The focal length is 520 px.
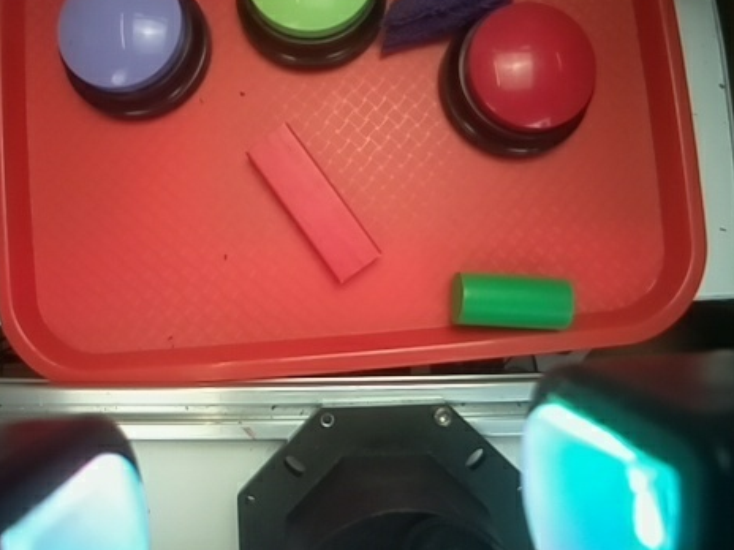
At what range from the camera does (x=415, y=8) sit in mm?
284

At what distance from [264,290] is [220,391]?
0.060m

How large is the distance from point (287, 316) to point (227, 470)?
0.296 feet

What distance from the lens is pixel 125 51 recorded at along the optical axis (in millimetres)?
259

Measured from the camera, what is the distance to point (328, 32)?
0.272 m

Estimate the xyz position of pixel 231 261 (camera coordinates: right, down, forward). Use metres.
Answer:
(-0.077, -0.008, 0.294)

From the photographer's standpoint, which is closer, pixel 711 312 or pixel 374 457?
pixel 374 457

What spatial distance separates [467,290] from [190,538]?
0.670 feet

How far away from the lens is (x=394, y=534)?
19.4cm

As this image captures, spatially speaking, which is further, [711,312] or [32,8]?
[711,312]

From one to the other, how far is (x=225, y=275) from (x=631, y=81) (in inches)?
10.69

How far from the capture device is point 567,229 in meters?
0.310

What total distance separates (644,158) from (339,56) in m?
0.193

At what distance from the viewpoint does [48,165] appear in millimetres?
286

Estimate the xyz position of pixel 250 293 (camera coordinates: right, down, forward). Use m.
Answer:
(-0.066, 0.010, 0.294)

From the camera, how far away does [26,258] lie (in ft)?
0.921

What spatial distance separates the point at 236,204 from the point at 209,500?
0.543 feet

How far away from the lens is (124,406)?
27.8 cm

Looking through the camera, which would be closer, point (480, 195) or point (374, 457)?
point (374, 457)

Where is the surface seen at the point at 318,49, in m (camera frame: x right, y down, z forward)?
(-0.026, -0.124, 0.281)

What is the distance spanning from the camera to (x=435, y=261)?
302mm
